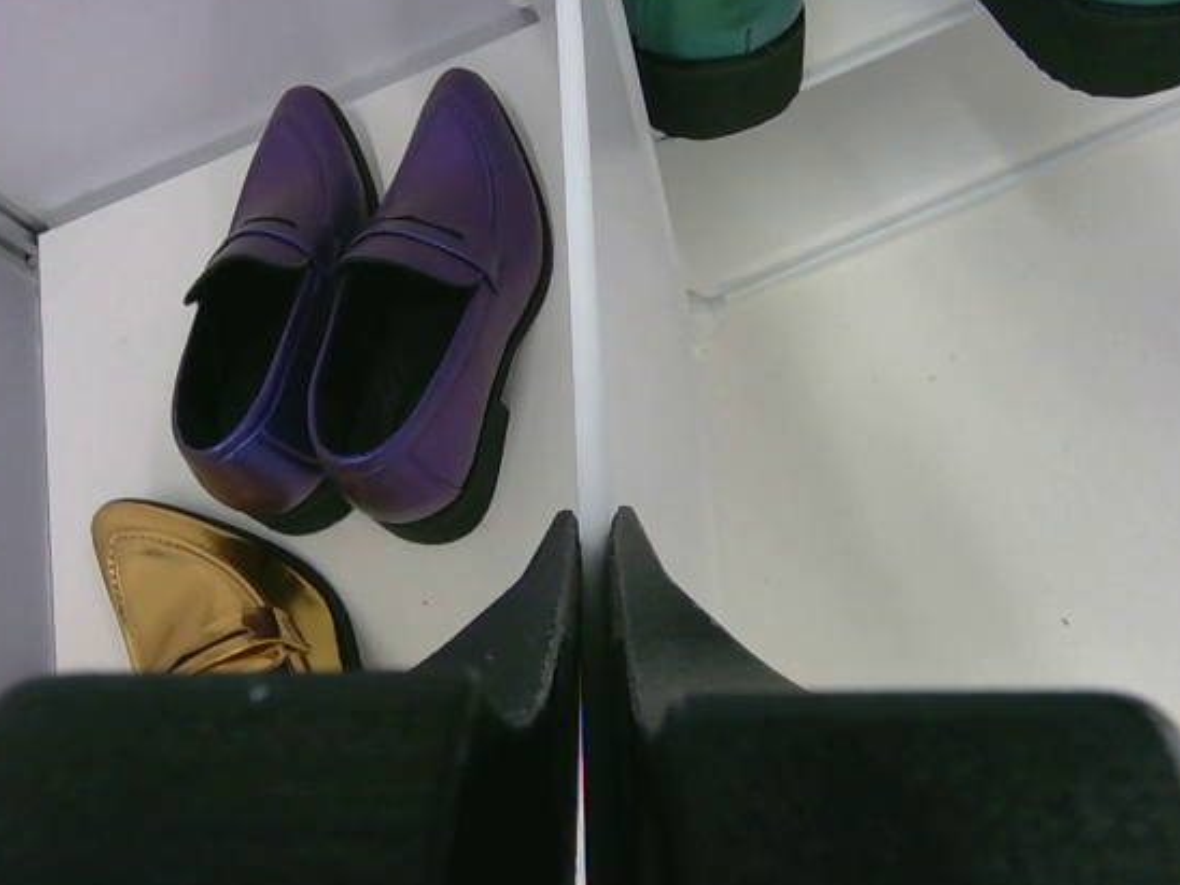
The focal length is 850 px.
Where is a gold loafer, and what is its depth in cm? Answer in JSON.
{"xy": [207, 591], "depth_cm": 44.5}
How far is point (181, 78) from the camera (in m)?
0.589
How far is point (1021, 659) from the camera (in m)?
0.398
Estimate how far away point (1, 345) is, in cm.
60.3
